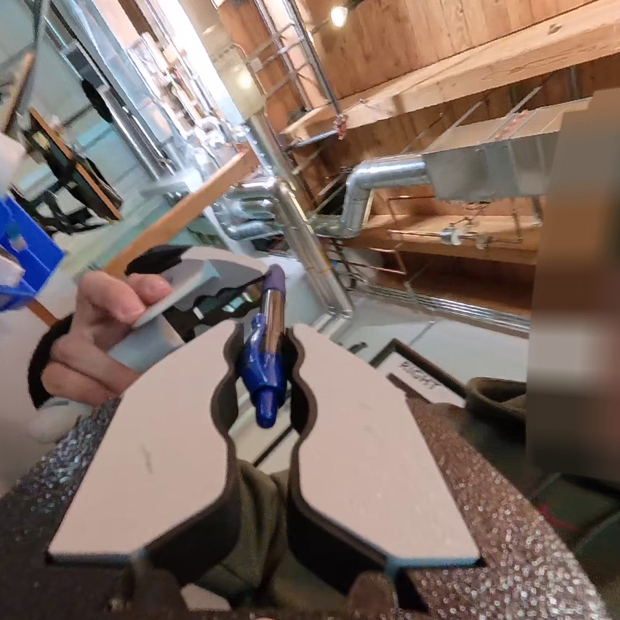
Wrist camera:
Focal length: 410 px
Tell me if the spot at pixel (258, 29) is nearer to the camera than 26 ft. Answer: Yes.
Depth ordering question: the spot at pixel (470, 60) in front of the spot at pixel (529, 171) relative to the camera? Answer: No.
The spot at pixel (470, 60) from the spot at pixel (410, 508), distance? Answer: 10.4 ft.
Does the spot at pixel (352, 602) or the spot at pixel (217, 60) sit farther from the camera? Answer: The spot at pixel (217, 60).
What distance separates the spot at pixel (258, 29) from the spot at pixel (352, 602)? Answer: 16.0 ft.
What is the depth value of the spot at pixel (412, 331)? Answer: 13.6 ft.
How far off is the spot at pixel (410, 508) from whoever took this picture? Answer: 0.2 ft.
